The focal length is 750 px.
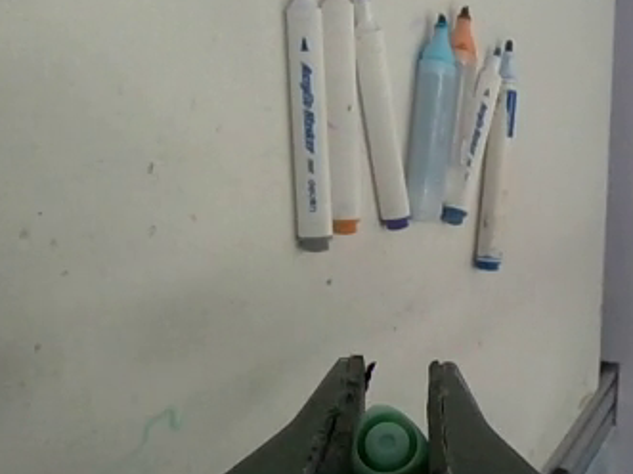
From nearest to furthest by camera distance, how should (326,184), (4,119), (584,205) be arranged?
(4,119), (326,184), (584,205)

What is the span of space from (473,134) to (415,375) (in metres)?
0.135

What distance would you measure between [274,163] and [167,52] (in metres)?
0.062

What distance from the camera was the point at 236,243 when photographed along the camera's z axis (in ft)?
0.884

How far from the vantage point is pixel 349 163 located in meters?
0.300

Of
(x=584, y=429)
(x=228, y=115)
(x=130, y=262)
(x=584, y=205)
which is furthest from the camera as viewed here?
(x=584, y=429)

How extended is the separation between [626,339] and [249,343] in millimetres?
605

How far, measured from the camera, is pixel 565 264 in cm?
60.0

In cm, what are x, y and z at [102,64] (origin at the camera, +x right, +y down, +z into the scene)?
(-5.8, -4.8, 21.8)

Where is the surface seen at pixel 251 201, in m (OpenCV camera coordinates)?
(-0.022, -0.013, 0.274)

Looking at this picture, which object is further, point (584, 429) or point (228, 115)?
point (584, 429)

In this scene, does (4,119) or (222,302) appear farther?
(222,302)

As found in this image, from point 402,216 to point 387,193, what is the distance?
0.014m

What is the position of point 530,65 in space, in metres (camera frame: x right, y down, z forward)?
(0.144, -0.116, 0.488)

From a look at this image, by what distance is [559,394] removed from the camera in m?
0.621

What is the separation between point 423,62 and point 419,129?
3.2cm

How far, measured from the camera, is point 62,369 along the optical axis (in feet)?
0.715

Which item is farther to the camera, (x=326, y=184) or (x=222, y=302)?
(x=326, y=184)

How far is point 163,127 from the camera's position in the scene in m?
0.237

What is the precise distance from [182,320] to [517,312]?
12.68 inches

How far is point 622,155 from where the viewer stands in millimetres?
721

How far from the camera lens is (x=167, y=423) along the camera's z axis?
9.91 inches

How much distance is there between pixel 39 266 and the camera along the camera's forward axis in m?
0.209
